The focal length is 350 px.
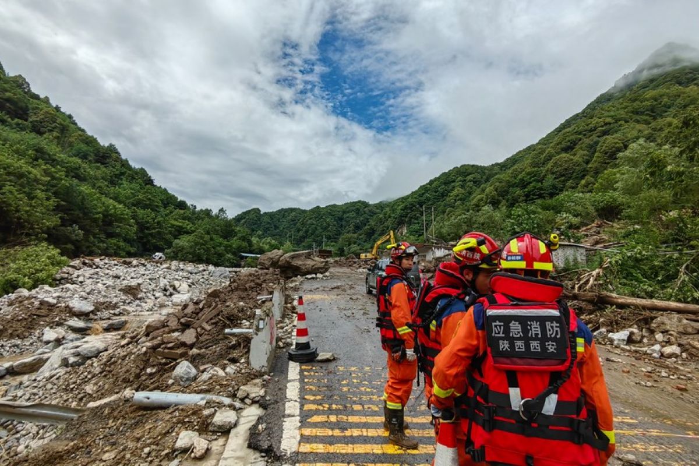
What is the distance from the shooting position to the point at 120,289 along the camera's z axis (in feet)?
49.4

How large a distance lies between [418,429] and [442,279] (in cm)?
206

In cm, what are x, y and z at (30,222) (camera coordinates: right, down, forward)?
(-2280, -73, 2503)

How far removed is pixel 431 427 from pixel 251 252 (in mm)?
68780

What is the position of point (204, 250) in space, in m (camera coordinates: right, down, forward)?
(-20.10, 2.39, 48.62)

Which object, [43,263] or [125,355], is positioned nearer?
[125,355]

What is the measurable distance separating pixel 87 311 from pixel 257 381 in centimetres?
1072

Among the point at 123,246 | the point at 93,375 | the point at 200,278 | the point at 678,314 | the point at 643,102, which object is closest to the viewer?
the point at 93,375

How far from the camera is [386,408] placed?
348 cm

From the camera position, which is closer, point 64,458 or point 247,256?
point 64,458

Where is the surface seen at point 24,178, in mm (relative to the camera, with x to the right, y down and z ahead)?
(-24661, -4129, 26547)

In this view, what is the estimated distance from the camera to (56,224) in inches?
1102

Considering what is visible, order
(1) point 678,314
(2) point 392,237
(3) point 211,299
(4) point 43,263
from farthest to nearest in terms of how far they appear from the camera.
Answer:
(2) point 392,237 > (4) point 43,263 > (3) point 211,299 > (1) point 678,314

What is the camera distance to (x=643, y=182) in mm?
11406

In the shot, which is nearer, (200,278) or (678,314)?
(678,314)

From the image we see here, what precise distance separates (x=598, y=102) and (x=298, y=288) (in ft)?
275

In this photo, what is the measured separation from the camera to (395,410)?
3.39 meters

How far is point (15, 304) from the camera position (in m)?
12.3

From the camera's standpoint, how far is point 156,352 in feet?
19.2

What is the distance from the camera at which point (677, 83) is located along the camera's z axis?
5584 cm

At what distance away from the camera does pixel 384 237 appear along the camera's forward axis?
38281 mm

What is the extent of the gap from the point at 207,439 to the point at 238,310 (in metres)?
4.82

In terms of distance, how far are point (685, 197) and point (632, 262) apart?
2.16 metres
